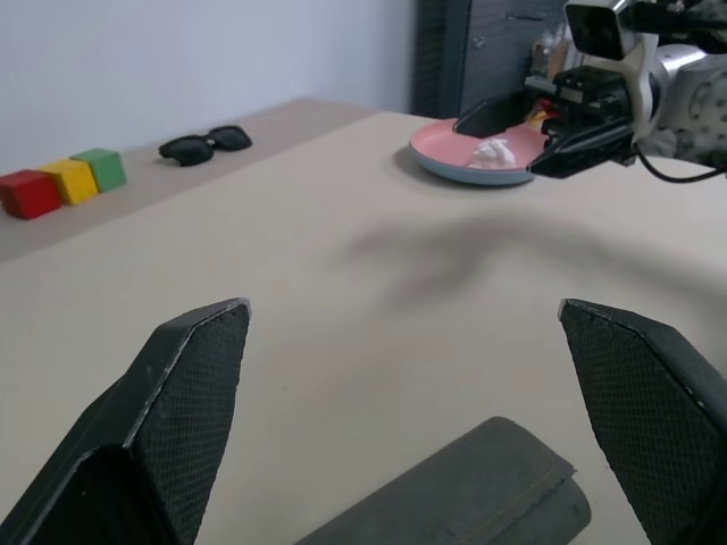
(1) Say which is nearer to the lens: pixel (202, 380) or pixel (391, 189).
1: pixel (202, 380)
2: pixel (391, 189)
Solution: 1
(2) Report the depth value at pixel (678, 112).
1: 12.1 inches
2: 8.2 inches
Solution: 1
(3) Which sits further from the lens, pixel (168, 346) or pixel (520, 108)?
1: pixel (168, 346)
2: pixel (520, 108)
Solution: 2
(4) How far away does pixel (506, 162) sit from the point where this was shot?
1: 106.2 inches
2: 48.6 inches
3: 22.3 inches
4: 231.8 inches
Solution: 3
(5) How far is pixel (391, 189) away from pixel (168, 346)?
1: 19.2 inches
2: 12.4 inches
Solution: 1
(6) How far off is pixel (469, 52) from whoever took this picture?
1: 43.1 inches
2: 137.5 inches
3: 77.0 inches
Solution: 1
